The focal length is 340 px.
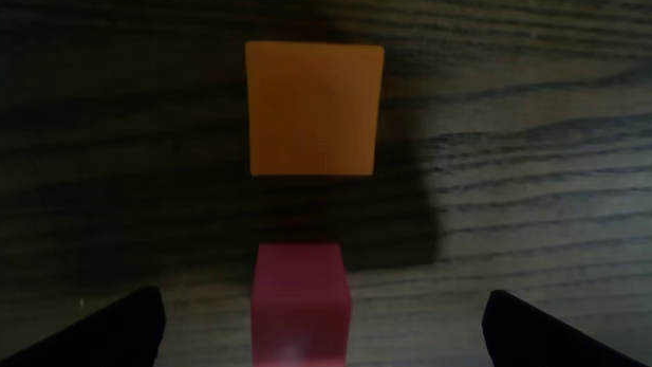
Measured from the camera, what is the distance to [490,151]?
10.2 centimetres

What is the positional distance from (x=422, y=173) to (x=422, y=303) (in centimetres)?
5.0

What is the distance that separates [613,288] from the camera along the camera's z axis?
0.128 metres

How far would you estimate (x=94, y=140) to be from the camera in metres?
0.089

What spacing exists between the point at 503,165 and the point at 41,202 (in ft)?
0.443

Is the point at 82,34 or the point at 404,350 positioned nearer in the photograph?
the point at 82,34

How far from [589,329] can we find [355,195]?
4.47 inches

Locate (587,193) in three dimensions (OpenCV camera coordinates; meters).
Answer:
(0.084, 0.003, 0.111)

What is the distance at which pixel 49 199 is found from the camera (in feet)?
0.309

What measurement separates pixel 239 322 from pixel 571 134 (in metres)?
0.121

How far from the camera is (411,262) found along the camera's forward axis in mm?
115

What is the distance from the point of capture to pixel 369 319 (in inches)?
4.83

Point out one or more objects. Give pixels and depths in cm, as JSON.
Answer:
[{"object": "orange cube", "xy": [313, 108], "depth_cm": 6.5}, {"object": "red cube", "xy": [300, 305], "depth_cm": 8.4}]

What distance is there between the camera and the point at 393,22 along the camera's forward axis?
0.086 metres

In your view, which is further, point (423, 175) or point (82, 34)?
point (423, 175)

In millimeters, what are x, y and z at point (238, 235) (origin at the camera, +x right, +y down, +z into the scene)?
(-27, 16, 105)

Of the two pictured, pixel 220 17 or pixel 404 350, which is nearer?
pixel 220 17

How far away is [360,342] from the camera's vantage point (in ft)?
0.415
